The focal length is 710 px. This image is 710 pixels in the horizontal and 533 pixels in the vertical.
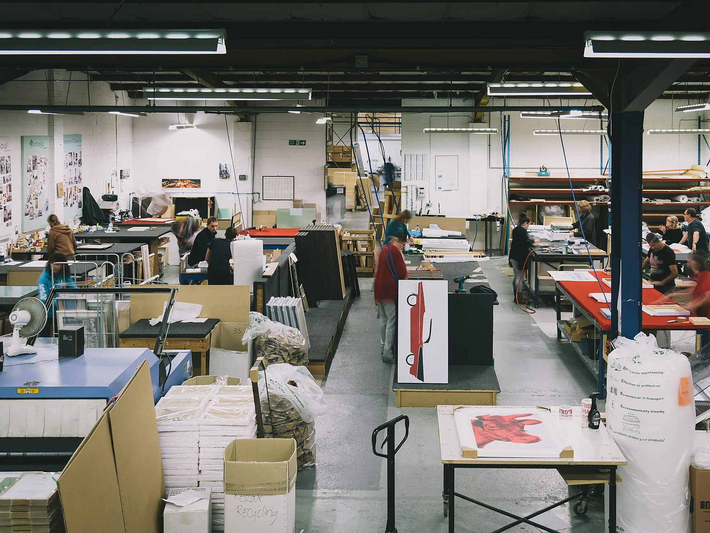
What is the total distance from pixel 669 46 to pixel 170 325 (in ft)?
16.3

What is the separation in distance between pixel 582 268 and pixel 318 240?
421cm

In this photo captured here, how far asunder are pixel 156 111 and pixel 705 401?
7015mm

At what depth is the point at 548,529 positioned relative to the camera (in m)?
4.24

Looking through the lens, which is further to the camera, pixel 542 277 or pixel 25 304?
pixel 542 277

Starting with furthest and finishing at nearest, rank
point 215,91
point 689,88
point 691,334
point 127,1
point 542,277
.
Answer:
point 689,88 > point 542,277 > point 691,334 > point 215,91 > point 127,1

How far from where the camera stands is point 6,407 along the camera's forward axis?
3.96m

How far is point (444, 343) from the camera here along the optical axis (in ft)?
22.2

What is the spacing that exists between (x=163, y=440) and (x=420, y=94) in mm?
12770

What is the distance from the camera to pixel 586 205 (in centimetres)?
1213

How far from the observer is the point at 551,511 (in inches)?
191

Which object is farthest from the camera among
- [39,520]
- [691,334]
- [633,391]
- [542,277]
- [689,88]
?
[689,88]

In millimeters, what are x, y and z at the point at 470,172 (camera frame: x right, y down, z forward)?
(2654, -2156, 16316)

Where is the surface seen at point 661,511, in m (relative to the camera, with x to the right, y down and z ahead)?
(1.77, 1.42, 4.08)

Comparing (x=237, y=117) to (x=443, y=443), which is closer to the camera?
(x=443, y=443)

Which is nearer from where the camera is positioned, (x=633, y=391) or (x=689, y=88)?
(x=633, y=391)

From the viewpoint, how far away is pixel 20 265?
952 cm

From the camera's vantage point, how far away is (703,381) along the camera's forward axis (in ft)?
15.8

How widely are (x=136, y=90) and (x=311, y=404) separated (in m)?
11.0

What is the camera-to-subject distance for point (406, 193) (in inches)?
643

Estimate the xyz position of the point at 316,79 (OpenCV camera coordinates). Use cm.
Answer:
(-74, -362, 1383)

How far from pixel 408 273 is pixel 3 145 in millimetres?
6540

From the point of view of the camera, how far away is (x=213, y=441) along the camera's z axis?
14.4ft
